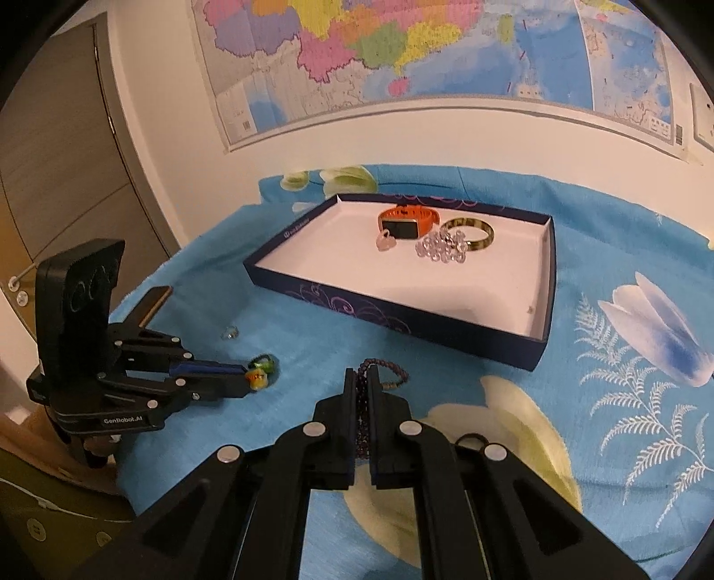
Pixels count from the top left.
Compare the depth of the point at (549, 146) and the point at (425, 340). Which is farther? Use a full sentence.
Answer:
Given the point at (549, 146) and the point at (425, 340), the farther one from the lens is the point at (549, 146).
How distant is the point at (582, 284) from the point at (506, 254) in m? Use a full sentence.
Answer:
The estimated distance from the point at (582, 284) to the point at (506, 254) is 0.086 meters.
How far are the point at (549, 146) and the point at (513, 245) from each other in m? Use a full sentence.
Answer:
The direct distance between the point at (549, 146) and the point at (513, 245) works out to 0.169 meters.
